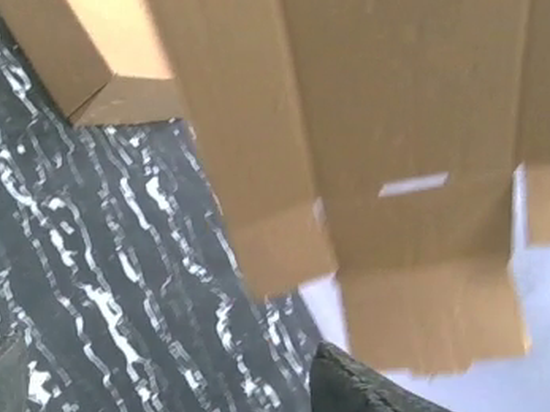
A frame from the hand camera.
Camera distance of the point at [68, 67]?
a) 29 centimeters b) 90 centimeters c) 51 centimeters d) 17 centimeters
c) 51 centimeters
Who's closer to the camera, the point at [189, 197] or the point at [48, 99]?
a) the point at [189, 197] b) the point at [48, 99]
b) the point at [48, 99]
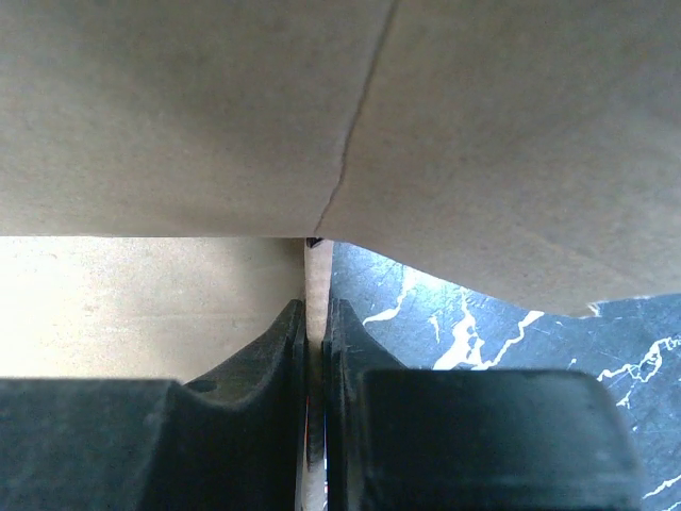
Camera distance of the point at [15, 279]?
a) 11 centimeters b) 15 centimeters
b) 15 centimeters
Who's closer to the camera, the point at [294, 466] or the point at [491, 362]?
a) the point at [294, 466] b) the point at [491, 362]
a) the point at [294, 466]
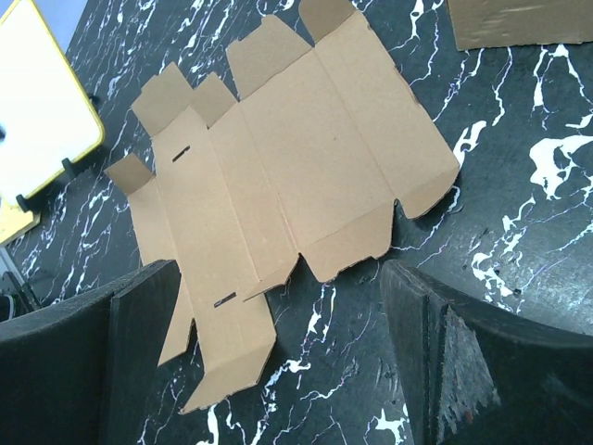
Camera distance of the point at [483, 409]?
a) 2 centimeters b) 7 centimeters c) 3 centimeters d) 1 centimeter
b) 7 centimeters
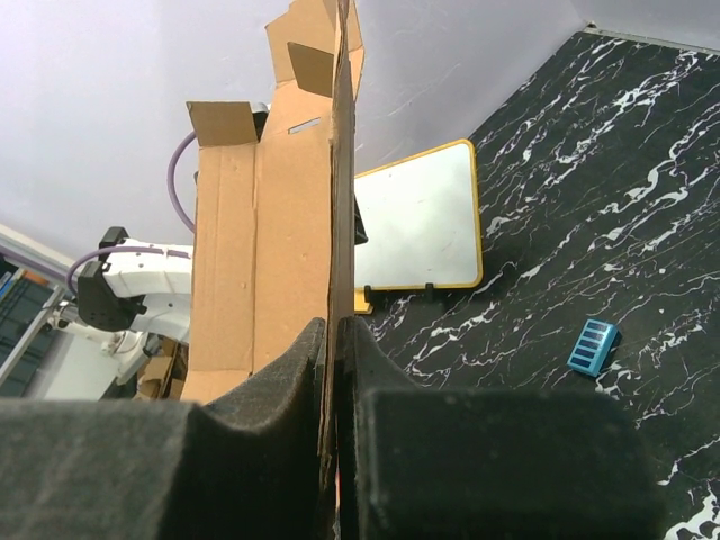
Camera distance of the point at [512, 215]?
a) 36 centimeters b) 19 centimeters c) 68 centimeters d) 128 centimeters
c) 68 centimeters
